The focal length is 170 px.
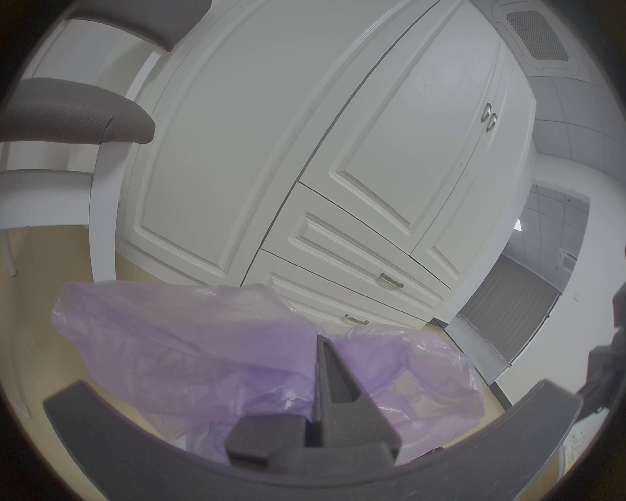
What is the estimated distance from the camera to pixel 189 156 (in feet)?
0.959

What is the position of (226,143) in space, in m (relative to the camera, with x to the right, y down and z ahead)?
(-0.183, -0.229, 0.297)

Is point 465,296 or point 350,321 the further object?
point 465,296

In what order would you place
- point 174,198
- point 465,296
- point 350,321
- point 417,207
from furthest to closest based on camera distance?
point 465,296
point 350,321
point 417,207
point 174,198

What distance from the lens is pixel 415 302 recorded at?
581mm

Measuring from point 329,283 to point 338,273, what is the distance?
0.131 ft

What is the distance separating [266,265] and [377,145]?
1.326 feet

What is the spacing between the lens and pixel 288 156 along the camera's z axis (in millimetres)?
330

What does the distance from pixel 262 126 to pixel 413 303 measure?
2.413ft

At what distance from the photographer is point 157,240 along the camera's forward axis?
0.357 meters

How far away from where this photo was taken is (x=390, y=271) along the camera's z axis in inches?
19.44

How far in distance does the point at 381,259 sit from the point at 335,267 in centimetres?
14.0

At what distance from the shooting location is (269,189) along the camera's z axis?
354 millimetres

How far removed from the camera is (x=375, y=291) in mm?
518

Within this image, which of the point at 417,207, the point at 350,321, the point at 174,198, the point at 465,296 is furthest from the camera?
the point at 465,296

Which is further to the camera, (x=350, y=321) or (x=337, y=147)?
(x=350, y=321)

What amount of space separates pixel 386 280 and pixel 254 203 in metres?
0.439

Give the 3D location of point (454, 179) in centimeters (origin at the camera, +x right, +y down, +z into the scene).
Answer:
(43.6, -22.2, 39.7)

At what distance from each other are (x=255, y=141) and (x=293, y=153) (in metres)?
0.086

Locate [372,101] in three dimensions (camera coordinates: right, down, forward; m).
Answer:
(0.137, -0.343, 0.293)

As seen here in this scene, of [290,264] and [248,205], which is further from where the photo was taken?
[290,264]

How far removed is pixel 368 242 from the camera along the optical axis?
441mm

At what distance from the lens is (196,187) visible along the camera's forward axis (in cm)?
32.4
